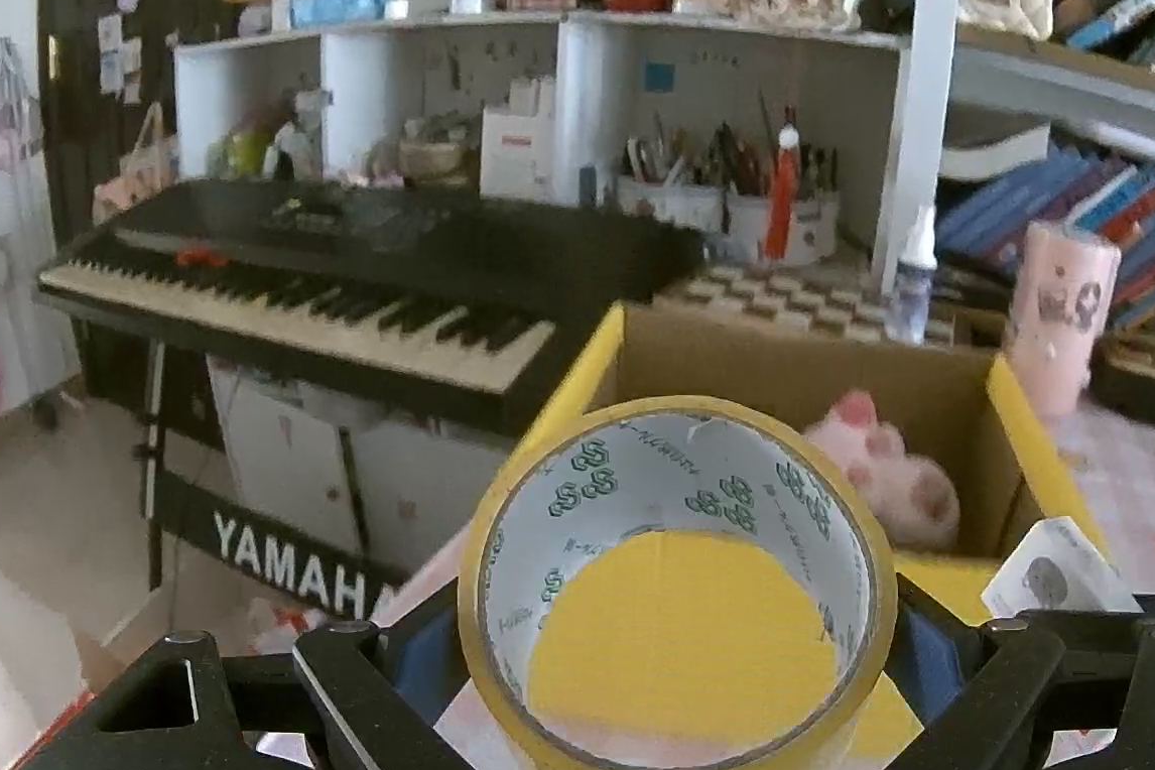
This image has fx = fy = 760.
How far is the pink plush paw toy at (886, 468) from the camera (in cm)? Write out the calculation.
Actual size ≈ 10.5 cm
Opposite edges: (835, 404), (951, 548)
Size in pixels = sqrt((951 - 835)^2 + (548 - 404)^2) = 185 px
Depth = focal length * actual size / size in pixels = 760 * 10.5 / 185 = 43.1 cm
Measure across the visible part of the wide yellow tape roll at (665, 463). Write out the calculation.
Actual size ≈ 7.3 cm
Opposite edges: (458, 594), (896, 594)
Size in pixels = 896 - 458 = 438 px
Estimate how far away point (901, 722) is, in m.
0.283
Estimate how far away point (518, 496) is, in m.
0.144
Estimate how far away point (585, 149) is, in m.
0.902
